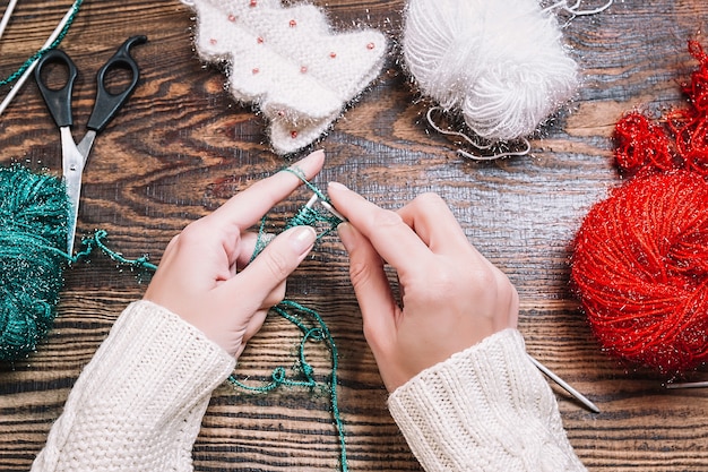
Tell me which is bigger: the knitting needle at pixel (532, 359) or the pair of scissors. knitting needle
